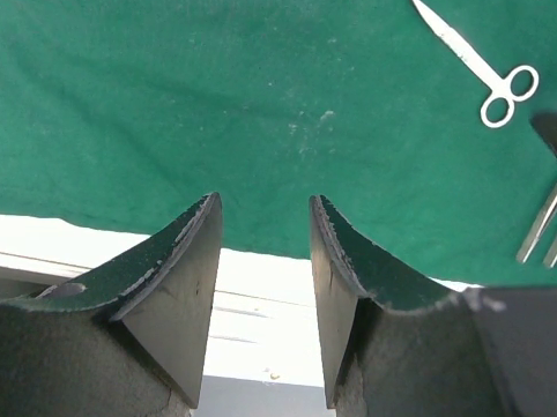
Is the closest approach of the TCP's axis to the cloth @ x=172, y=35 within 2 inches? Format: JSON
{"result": false}
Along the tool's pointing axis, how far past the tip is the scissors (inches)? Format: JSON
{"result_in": 6.7}
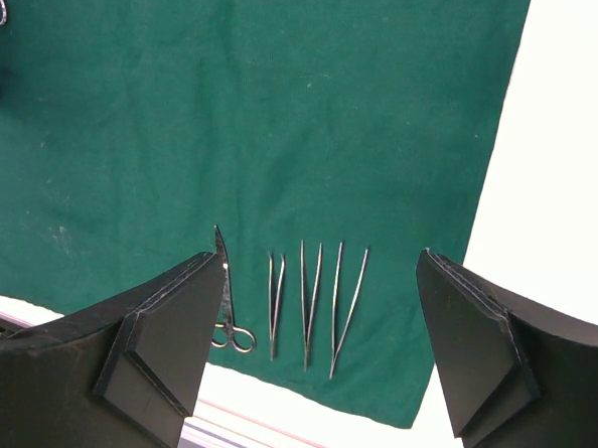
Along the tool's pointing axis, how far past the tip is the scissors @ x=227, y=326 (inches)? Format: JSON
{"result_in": 2.9}
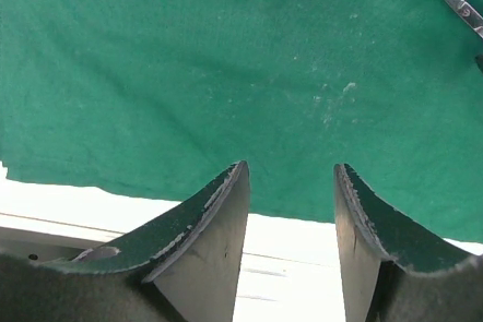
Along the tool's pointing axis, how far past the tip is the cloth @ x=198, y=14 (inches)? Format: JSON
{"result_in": 5.5}
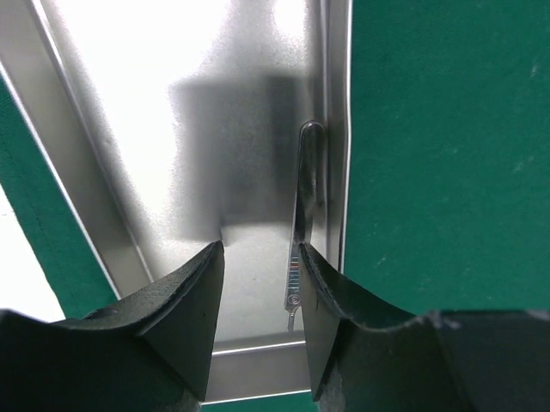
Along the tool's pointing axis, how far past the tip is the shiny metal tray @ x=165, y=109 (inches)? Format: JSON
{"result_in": 0.8}
